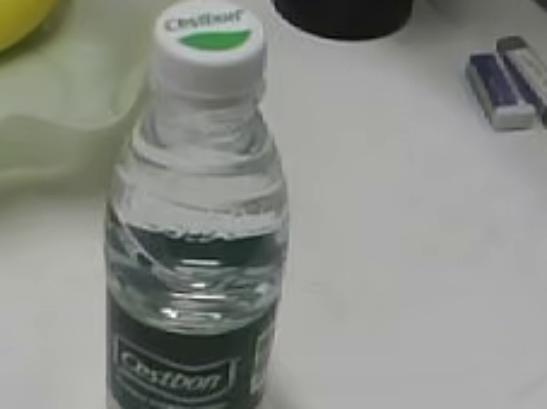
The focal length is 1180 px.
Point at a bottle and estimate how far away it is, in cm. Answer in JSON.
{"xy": [196, 256], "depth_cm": 35.4}
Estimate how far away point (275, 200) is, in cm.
35.7
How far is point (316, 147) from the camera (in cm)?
56.5
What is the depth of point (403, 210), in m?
0.538
